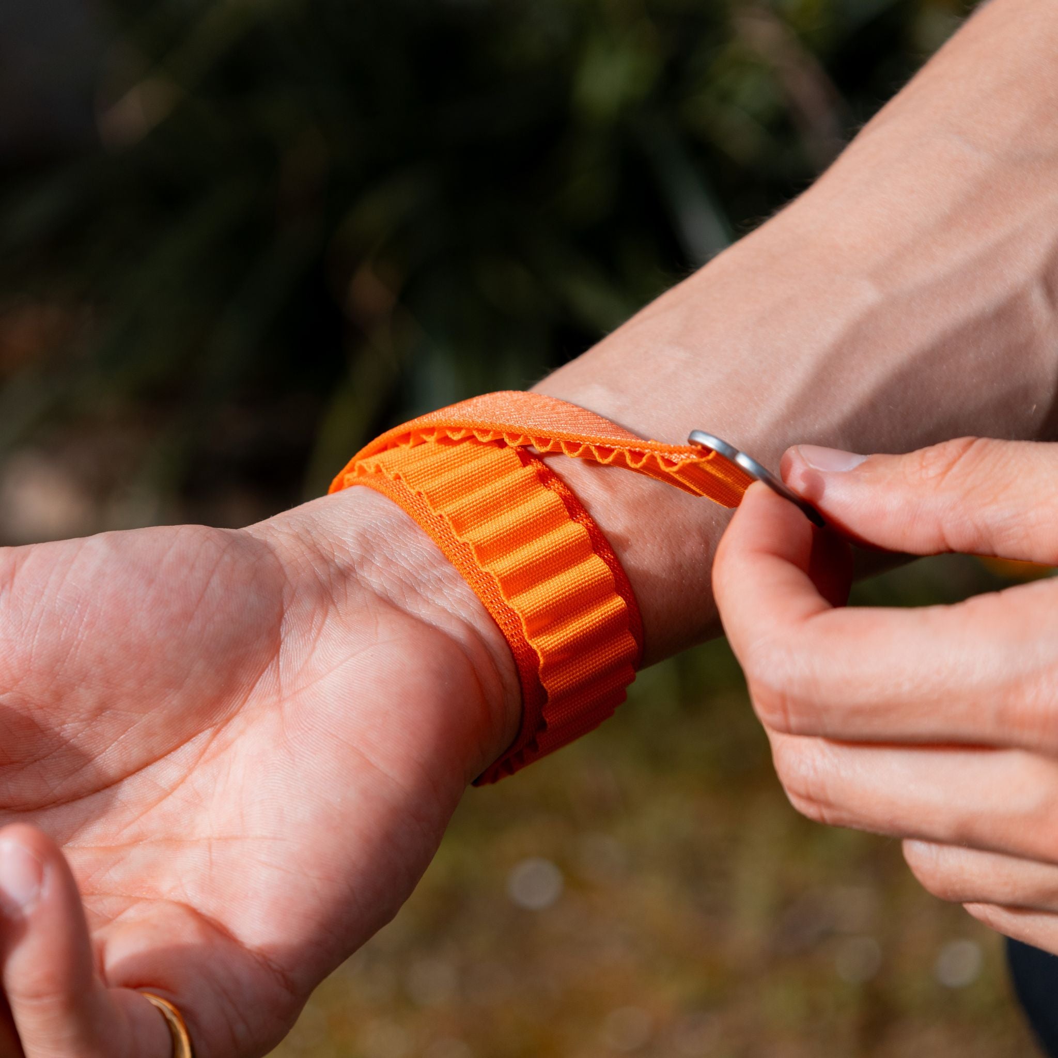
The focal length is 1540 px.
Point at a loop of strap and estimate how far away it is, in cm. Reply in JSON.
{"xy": [537, 544], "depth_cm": 27.1}
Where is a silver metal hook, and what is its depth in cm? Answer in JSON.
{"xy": [757, 472], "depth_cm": 24.3}
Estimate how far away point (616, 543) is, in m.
0.28
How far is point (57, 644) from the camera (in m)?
0.26
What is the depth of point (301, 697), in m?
0.26
